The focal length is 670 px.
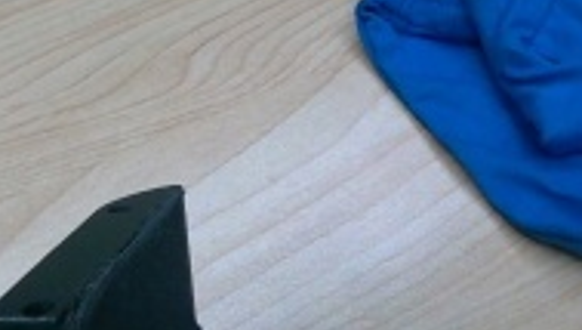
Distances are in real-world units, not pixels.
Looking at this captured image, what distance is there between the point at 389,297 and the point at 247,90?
7.8cm

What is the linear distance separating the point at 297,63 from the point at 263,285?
7.6 centimetres

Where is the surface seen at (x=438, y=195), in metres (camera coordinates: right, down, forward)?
(0.041, 0.009, 0.182)

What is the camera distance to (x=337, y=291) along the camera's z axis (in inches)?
6.54

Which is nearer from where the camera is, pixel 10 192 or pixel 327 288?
pixel 327 288

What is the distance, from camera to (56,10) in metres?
0.23

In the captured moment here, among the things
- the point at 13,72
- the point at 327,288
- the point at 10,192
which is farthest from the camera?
the point at 13,72

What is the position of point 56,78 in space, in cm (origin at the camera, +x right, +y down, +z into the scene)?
(-6.8, -2.5, 21.1)

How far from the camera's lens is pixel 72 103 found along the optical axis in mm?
205

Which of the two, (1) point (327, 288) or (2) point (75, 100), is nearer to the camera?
(1) point (327, 288)

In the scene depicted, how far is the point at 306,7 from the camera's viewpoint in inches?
8.92

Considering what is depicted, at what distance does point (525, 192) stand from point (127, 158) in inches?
4.33

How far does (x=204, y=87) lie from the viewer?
0.21m

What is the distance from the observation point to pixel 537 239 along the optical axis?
17.2 centimetres

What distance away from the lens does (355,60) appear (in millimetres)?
213

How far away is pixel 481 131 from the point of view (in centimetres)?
18.9

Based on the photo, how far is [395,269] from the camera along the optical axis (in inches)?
6.66

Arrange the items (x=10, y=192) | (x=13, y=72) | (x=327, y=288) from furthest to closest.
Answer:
1. (x=13, y=72)
2. (x=10, y=192)
3. (x=327, y=288)

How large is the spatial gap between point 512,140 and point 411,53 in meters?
0.04

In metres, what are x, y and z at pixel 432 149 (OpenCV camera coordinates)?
(0.041, -0.004, 0.192)

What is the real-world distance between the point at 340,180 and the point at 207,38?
67mm

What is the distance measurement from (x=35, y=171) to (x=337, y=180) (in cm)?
8.2
